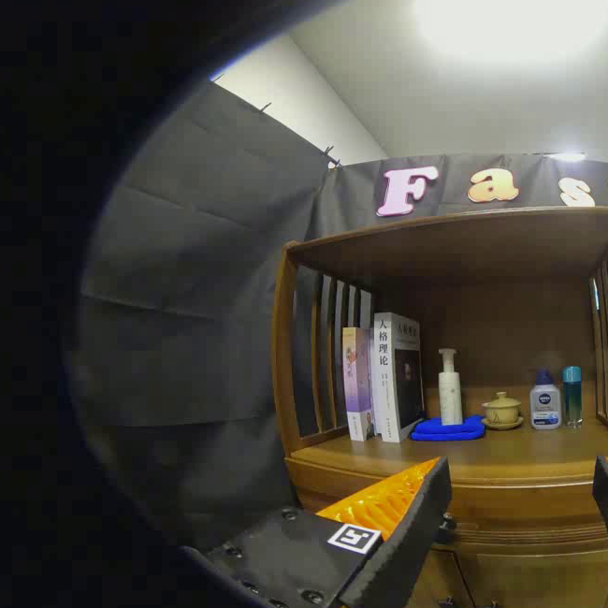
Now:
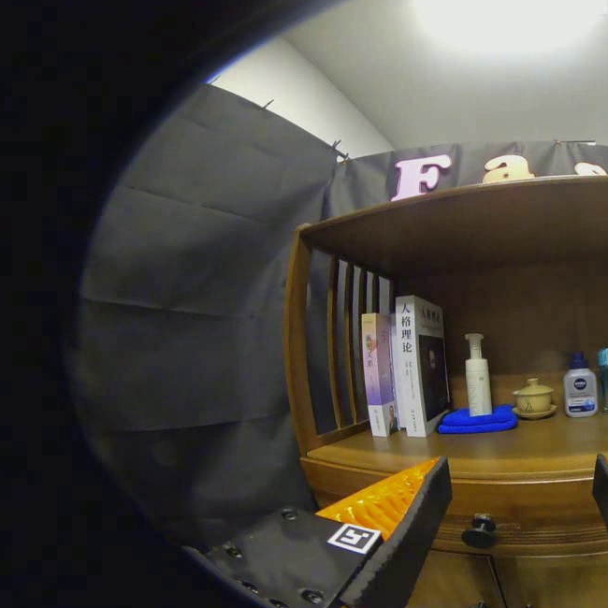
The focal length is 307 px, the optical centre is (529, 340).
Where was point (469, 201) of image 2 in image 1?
[447, 227]
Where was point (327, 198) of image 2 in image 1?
[317, 206]
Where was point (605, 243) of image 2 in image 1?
[575, 265]
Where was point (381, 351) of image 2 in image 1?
[360, 362]
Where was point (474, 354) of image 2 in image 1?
[447, 368]
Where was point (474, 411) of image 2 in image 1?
[446, 420]
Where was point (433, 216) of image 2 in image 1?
[413, 239]
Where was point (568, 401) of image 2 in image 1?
[533, 414]
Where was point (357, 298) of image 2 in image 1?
[340, 311]
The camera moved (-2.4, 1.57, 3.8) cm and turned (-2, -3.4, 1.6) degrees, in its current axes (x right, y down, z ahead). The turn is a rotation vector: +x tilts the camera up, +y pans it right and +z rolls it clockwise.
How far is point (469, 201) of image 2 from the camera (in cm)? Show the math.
Match in image 1: (447, 227)
Lens distortion: too large to triangulate
Estimated depth: about 36.5 cm
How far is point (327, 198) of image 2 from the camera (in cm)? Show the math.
Match in image 1: (317, 206)
Lens distortion: too large to triangulate
Estimated depth: about 100.9 cm
